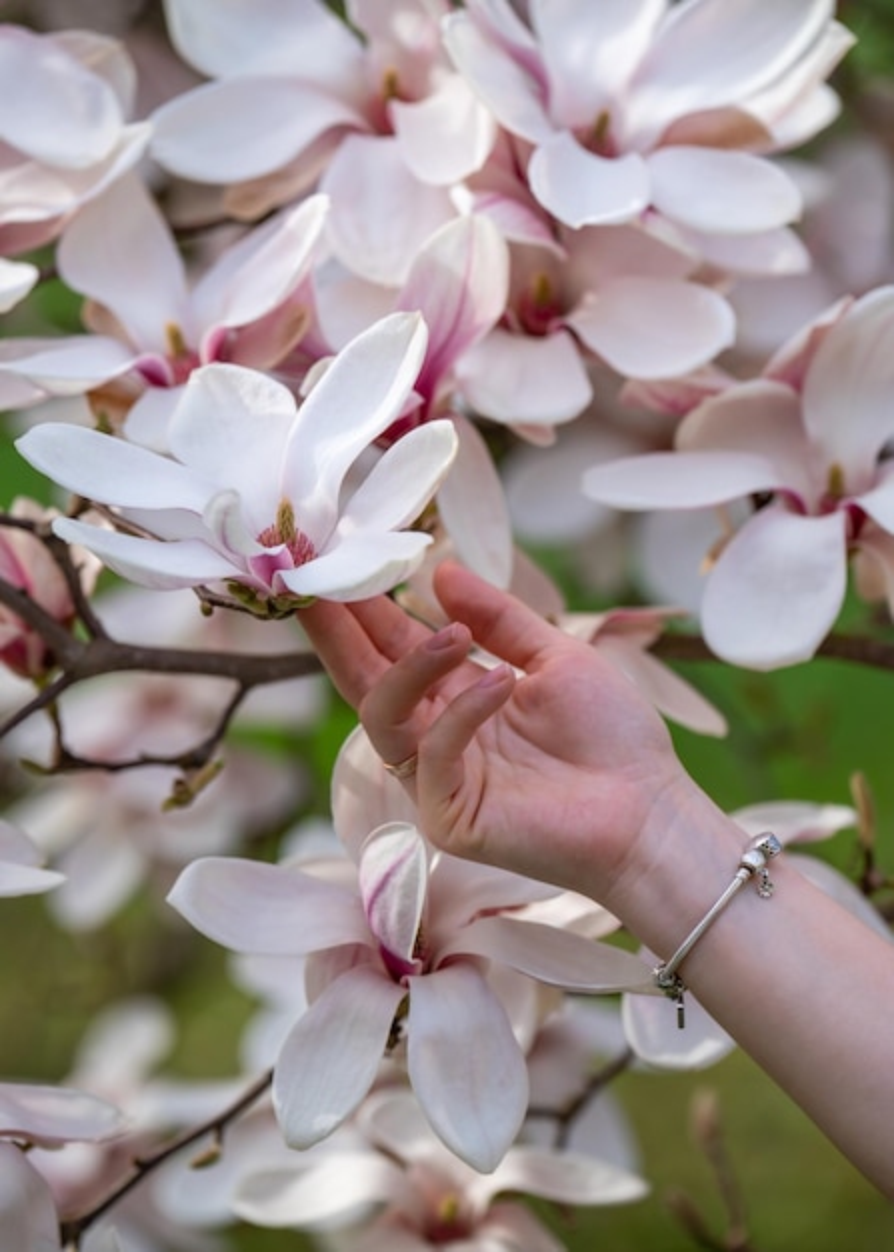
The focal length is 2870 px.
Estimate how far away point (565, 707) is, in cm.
95.0
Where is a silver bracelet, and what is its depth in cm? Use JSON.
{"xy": [715, 911], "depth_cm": 94.7}
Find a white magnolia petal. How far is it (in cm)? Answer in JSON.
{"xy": [351, 415], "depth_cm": 91.3}
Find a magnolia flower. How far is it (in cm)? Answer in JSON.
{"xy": [399, 969], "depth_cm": 97.2}
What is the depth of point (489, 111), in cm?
104.7
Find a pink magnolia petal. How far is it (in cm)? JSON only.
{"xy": [245, 127], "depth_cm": 110.6}
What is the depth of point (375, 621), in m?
0.972
